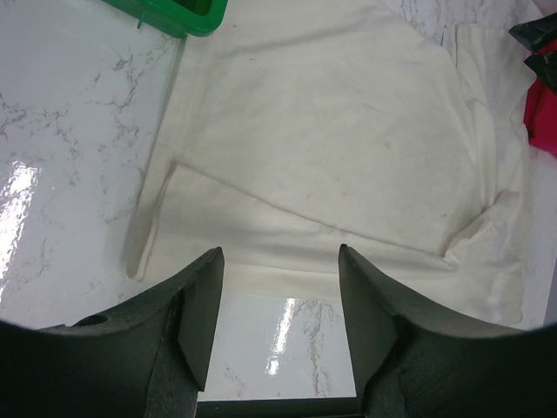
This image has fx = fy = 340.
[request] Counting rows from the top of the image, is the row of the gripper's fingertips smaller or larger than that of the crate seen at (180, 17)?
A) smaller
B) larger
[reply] B
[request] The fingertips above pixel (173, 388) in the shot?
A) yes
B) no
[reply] A
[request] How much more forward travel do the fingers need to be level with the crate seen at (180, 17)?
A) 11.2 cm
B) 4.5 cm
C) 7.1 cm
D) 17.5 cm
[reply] D
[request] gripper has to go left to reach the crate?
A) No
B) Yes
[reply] B
